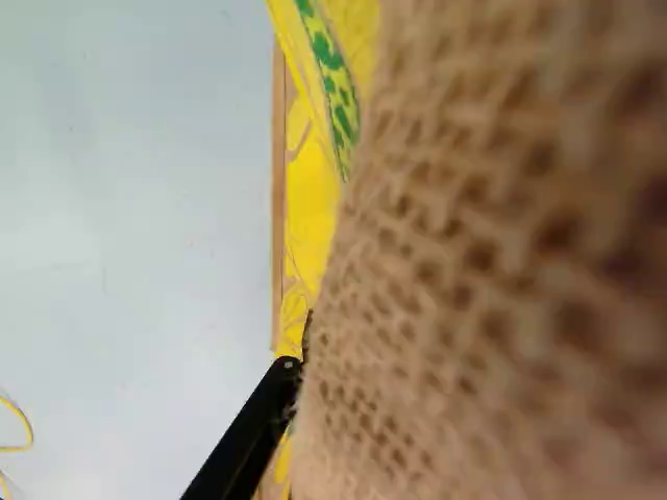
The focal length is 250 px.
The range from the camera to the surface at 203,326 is 24.4 in.
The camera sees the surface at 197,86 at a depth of 18.6 in.
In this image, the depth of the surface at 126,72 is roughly 18.6 in.
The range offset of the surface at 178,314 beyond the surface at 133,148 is 4.1 in.
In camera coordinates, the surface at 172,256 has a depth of 22.6 in.
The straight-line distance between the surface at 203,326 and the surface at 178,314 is 2.7 in.
